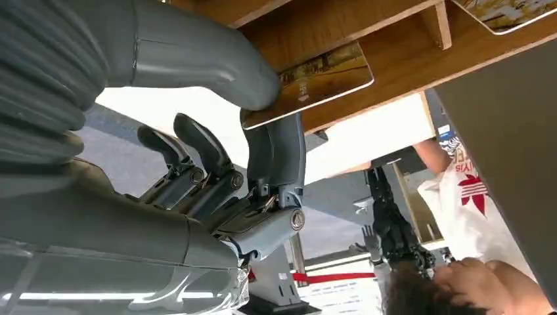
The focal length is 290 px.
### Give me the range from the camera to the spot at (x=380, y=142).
498 mm

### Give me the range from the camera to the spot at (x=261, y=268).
1226 mm

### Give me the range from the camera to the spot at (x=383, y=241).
1856 mm

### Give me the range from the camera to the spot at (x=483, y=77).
232 mm

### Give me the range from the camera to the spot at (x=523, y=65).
218 mm

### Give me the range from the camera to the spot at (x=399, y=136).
480 mm

